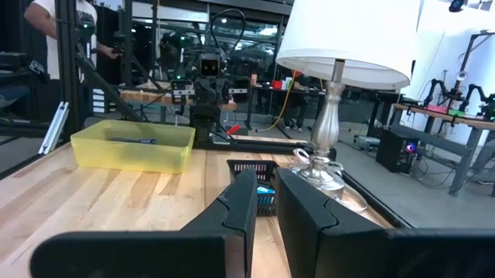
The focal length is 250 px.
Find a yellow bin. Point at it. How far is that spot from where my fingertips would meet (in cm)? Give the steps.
Where the fingertips would meet: at (270, 180), depth ≈ 10.9 cm
Yellow bin: at (102, 153), depth ≈ 54.1 cm
Forward = object depth - fingertip depth = 54.1 - 10.9 = 43.2 cm
Right of the fingertips ≈ -32.1 cm
Down from the fingertips ≈ 1.6 cm
Straight-line distance = √(forward² + right² + down²) = √(43.2² + (-32.1)² + 1.6²) = 53.8 cm
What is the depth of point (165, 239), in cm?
3.5
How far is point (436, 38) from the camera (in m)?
3.759
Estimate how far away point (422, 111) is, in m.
2.803
